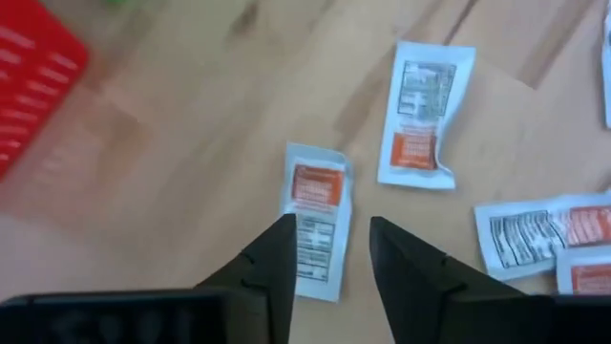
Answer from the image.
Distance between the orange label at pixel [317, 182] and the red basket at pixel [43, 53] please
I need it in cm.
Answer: 12.0 cm
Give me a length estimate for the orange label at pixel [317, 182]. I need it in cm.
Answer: 2.1 cm
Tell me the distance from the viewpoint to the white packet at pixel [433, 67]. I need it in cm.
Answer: 13.7 cm
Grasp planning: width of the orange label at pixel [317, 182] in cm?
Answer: 1.4 cm
